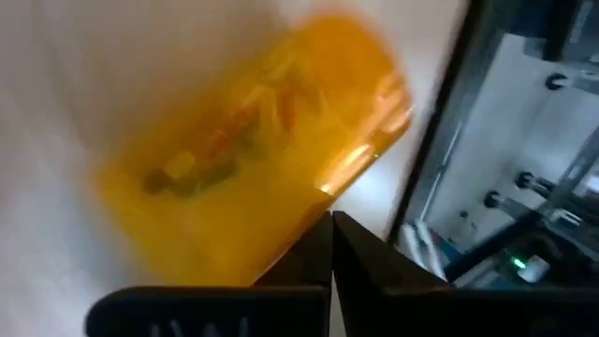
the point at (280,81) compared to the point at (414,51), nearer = point at (280,81)
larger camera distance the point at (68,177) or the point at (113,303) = point at (68,177)
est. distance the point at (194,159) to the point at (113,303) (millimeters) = 52
